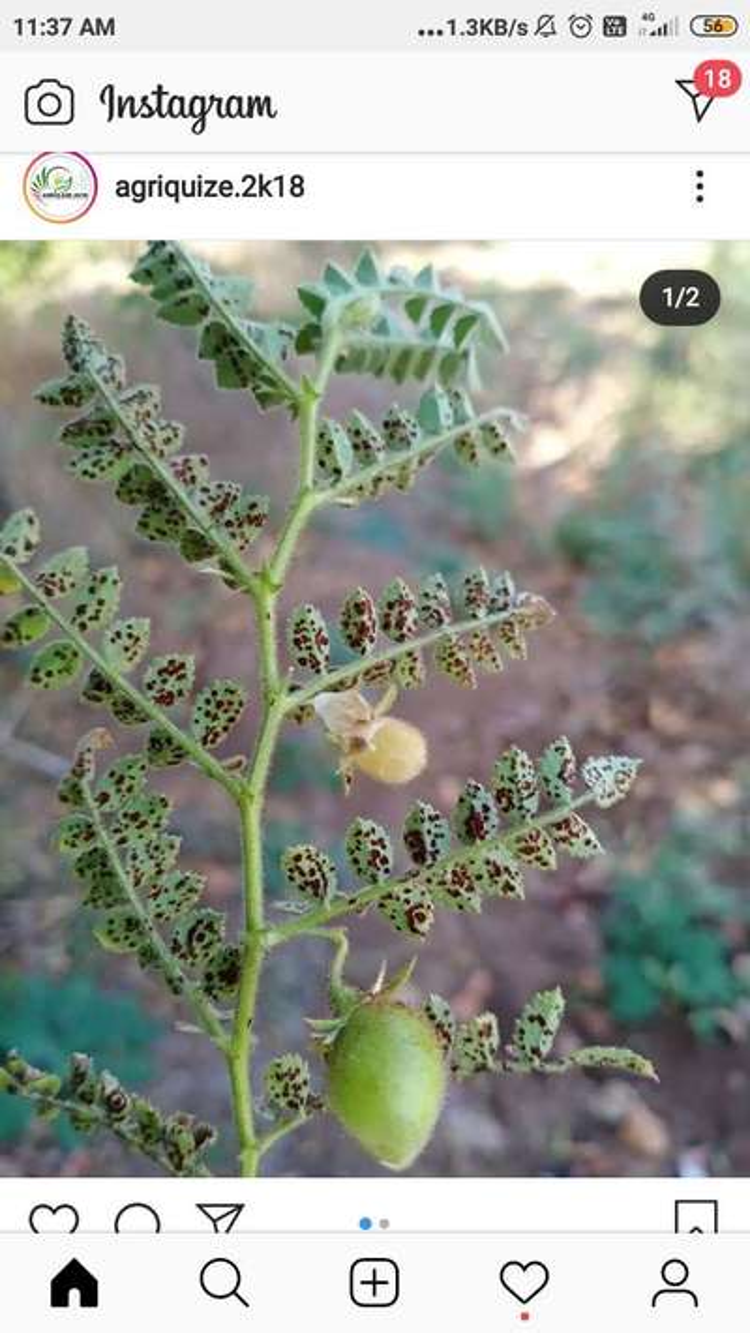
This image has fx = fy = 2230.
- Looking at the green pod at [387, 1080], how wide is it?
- 16 mm
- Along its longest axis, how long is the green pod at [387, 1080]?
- 23 mm
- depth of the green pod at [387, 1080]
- 293 mm
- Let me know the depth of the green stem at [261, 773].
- 299 mm
